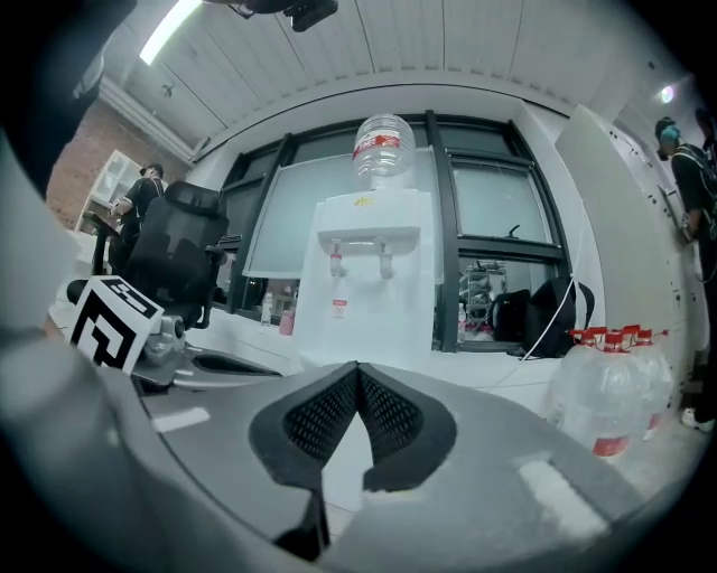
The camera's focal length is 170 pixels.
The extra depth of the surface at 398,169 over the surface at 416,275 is 12.0 cm.
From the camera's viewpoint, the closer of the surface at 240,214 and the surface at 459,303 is the surface at 459,303.
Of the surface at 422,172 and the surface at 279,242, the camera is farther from the surface at 279,242.
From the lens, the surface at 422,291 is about 29.9 cm away.
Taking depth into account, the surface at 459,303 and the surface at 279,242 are 142.4 cm apart.
